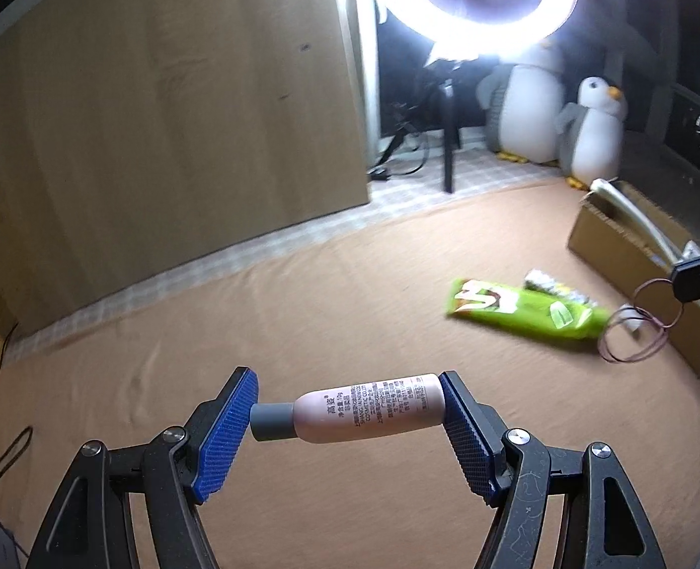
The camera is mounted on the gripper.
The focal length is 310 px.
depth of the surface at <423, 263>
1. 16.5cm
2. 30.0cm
2.
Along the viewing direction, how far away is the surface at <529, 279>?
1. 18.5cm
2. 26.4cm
2.
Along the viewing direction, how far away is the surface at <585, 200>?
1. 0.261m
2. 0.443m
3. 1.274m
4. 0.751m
1.
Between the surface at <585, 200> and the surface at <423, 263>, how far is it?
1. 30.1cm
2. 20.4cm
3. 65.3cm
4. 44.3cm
2.
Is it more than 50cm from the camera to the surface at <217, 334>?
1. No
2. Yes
1.
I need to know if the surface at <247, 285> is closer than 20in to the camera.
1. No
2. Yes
2.
